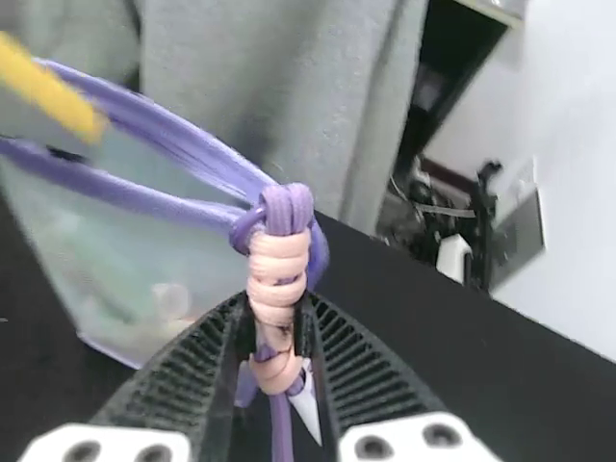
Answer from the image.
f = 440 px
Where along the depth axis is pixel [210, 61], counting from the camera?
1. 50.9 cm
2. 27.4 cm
1
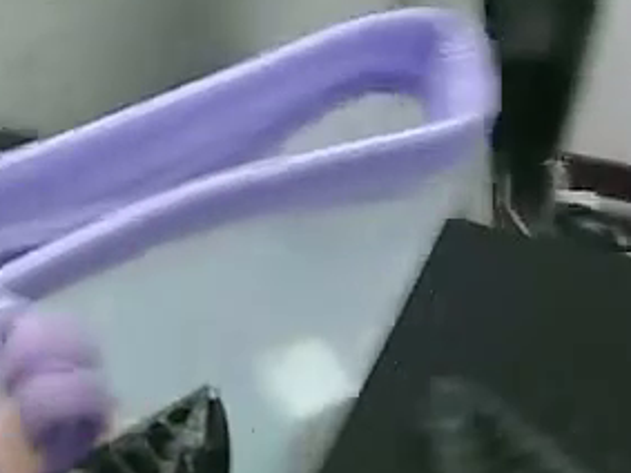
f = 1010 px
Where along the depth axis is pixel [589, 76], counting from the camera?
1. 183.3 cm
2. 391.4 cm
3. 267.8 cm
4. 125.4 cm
1
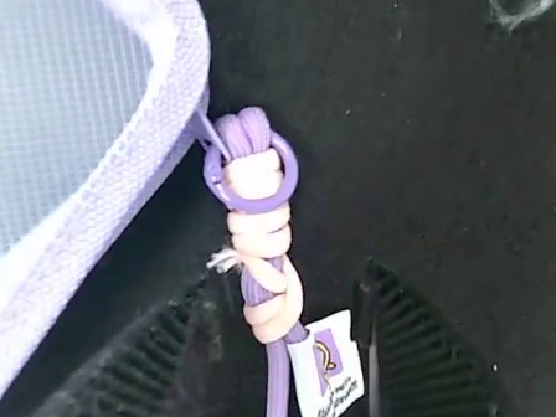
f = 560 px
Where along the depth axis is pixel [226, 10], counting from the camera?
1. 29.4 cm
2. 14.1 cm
2
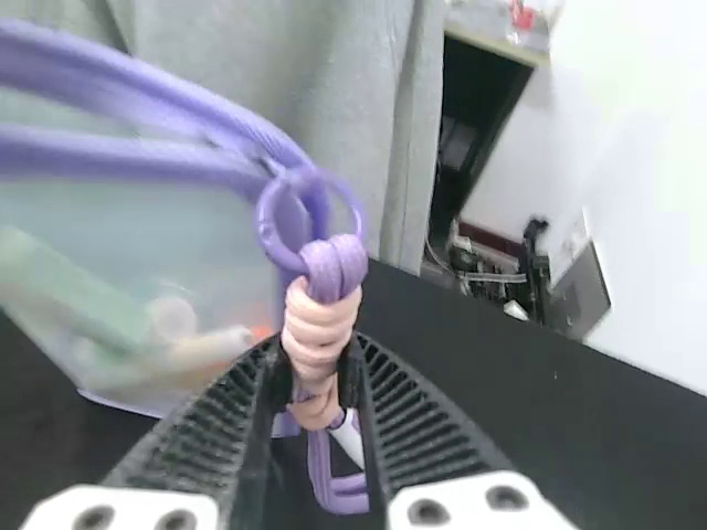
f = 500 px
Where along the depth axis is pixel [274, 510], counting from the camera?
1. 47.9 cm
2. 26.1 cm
2
